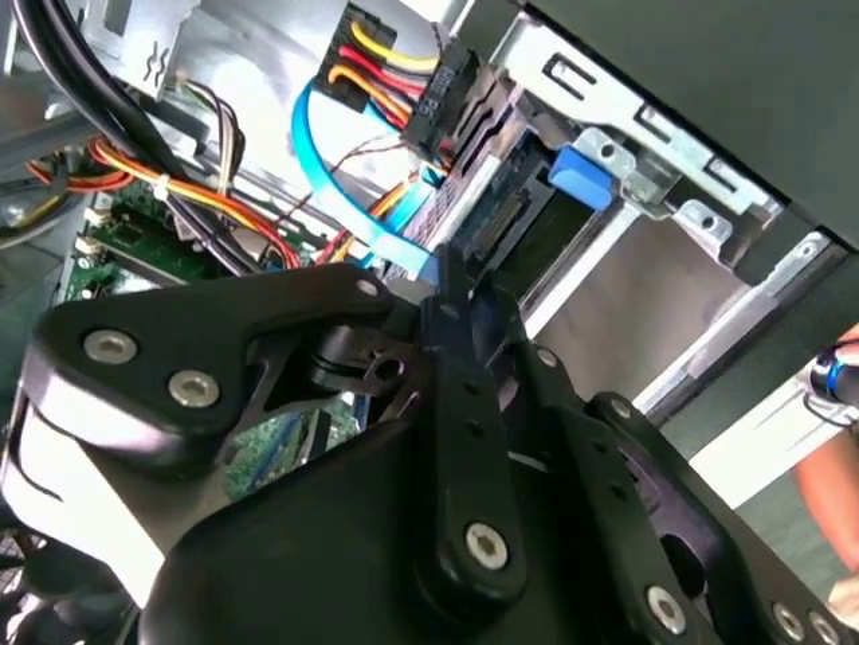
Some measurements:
(1) how far away is the blue block from the camera in this shot
Give it in inches. Number only.
Solution: 5.3
(2) Whats the length of the blue block
Give it in inches. Number only.
Solution: 0.7
